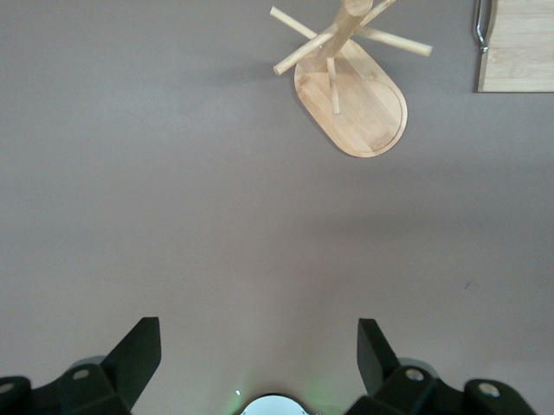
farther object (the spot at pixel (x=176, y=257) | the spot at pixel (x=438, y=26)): spot at pixel (x=176, y=257)
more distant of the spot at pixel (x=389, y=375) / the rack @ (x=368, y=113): rack @ (x=368, y=113)
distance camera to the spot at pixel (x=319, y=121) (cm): 57.3
